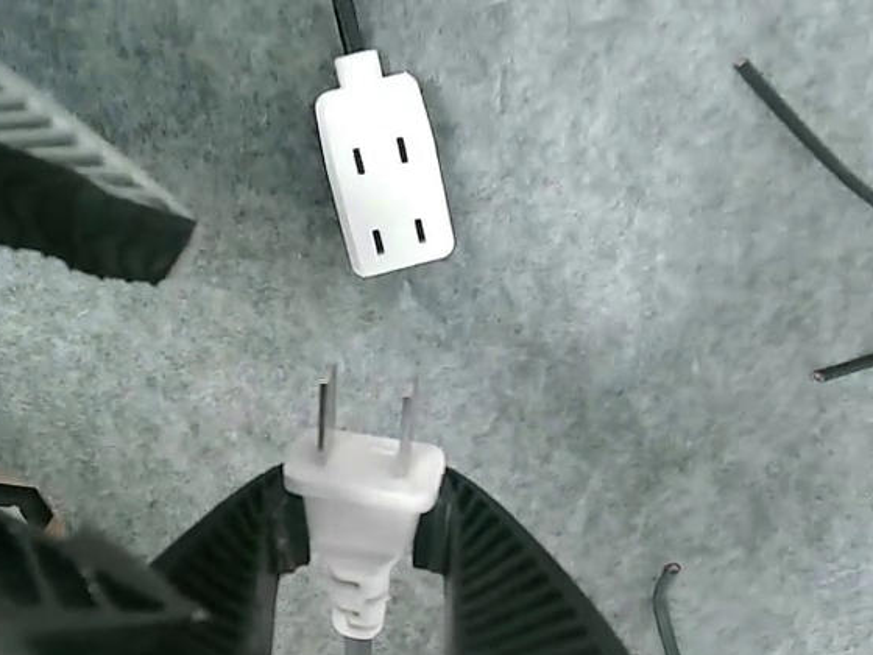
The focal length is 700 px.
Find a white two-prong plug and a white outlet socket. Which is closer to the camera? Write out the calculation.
White two-prong plug: at (360, 470), depth ≈ 12.7 cm
White outlet socket: at (387, 175), depth ≈ 19.4 cm
Compare the depths: 12.7 < 19.4
Answer: white two-prong plug
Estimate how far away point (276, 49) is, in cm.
19.5
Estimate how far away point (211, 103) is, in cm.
19.9
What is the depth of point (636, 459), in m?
0.25
